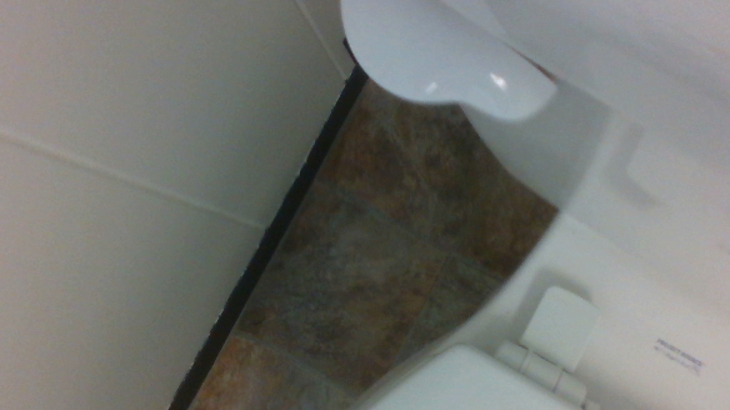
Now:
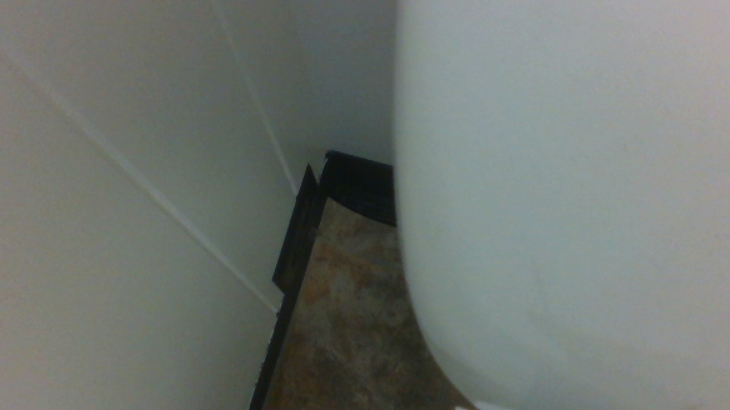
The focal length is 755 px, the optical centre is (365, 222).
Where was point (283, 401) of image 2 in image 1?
[340, 168]
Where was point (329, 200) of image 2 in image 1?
out of view
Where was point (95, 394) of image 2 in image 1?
[158, 50]
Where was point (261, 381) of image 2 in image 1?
[322, 140]
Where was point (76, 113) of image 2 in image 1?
out of view
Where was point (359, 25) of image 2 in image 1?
out of view
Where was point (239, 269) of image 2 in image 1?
[309, 11]
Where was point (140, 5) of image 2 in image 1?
out of view
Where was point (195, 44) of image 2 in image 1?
out of view
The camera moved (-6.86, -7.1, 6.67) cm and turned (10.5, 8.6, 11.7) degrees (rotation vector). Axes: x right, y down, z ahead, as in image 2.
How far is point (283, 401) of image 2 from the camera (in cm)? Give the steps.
Same point in image 1: (340, 168)
Lens distortion: small
With the camera's turn undone = (340, 168) rotated by (-10.5, -8.6, -11.7) degrees = (229, 324)
Parallax in y = 324 - 401 = -77 px
Pixels from centre = 324 - 222 = 102 px
Depth = (focal length * move down - pixels from centre * move ahead) / parallax = (755 * (-7.1) - 102 * 6.67) / (-77) = (-5360.5 - 680.34) / (-77) = -6040.84 / (-77) = 78.5 cm
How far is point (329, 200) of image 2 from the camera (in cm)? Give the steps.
Same point in image 1: out of view, so can't triangulate
Depth ≈ 82.9 cm
